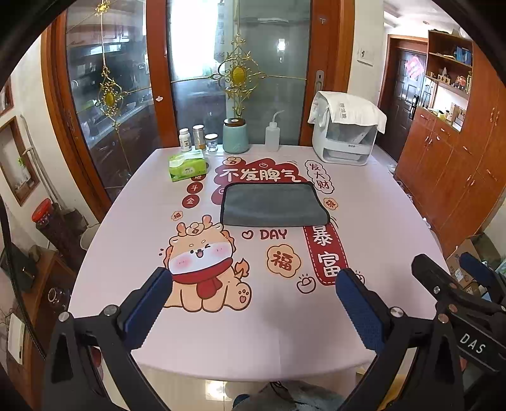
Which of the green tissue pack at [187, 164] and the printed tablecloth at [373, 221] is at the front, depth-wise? It's the printed tablecloth.
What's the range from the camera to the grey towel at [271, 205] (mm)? About 556 millimeters from the camera.
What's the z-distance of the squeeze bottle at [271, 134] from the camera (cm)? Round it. Maybe 76 centimeters.
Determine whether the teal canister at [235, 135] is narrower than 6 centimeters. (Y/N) N.
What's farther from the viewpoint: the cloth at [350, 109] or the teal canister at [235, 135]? The teal canister is more distant.
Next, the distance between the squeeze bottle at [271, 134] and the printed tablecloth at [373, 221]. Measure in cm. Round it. Roughly 52 centimeters.
